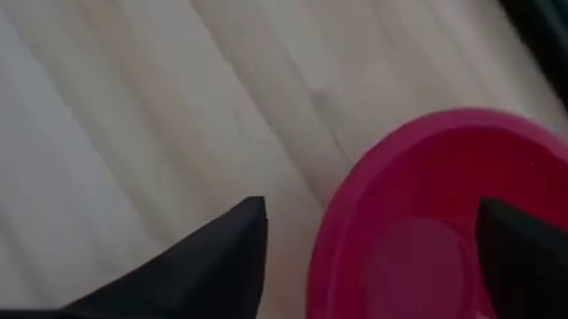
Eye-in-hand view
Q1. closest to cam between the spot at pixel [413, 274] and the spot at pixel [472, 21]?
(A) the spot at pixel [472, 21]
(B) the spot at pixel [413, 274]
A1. B

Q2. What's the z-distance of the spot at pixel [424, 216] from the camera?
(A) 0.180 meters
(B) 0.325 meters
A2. A

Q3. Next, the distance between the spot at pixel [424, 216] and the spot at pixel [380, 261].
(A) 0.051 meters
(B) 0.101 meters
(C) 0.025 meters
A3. C

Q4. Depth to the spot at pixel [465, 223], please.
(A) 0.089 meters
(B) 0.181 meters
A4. B

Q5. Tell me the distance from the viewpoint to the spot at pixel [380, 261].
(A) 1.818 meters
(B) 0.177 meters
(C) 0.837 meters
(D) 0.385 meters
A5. B

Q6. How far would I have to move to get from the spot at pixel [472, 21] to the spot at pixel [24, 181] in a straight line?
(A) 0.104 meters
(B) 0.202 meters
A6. B

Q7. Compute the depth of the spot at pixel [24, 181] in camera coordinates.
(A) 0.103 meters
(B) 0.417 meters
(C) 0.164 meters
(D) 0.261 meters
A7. C

